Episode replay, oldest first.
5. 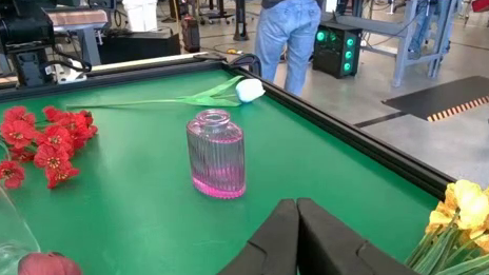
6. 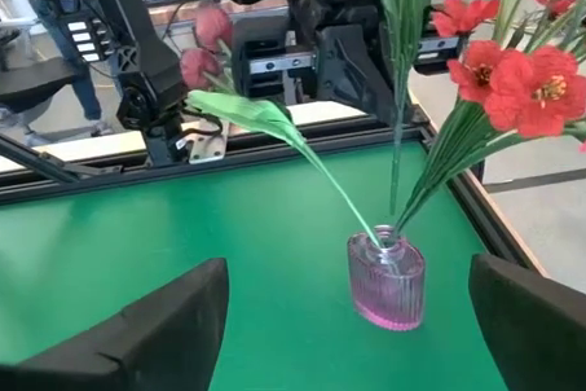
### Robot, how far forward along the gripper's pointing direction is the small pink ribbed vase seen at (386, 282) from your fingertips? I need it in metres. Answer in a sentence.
Along the tool axis, the small pink ribbed vase seen at (386, 282) sits beyond the tool tip by 0.190 metres.

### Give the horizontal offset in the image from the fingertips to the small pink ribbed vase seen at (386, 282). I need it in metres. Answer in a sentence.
The lateral move that lines the hand up with the small pink ribbed vase seen at (386, 282) is 0.051 metres right.

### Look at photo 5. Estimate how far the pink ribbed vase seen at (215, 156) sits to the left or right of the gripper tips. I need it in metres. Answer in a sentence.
Taken left-right from the claw, the pink ribbed vase seen at (215, 156) is located 0.056 metres left.

